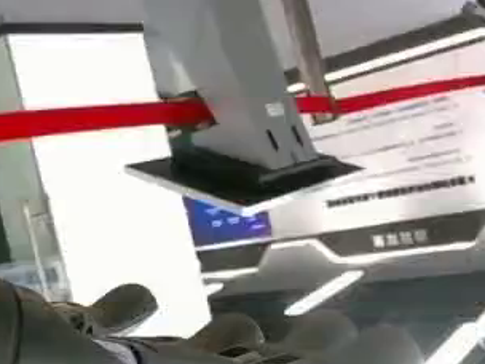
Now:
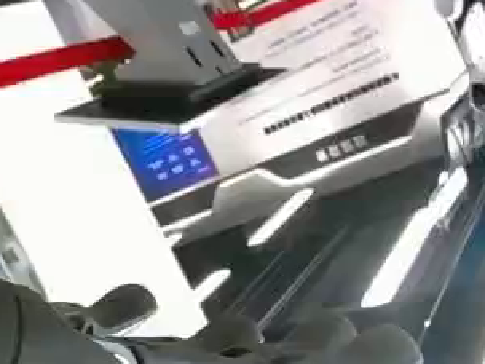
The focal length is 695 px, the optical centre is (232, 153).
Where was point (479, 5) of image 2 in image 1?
out of view
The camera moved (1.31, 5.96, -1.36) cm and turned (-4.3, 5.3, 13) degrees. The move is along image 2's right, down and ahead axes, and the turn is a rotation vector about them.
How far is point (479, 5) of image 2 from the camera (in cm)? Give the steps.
Same point in image 1: out of view, so can't triangulate
Depth ≈ 183.6 cm
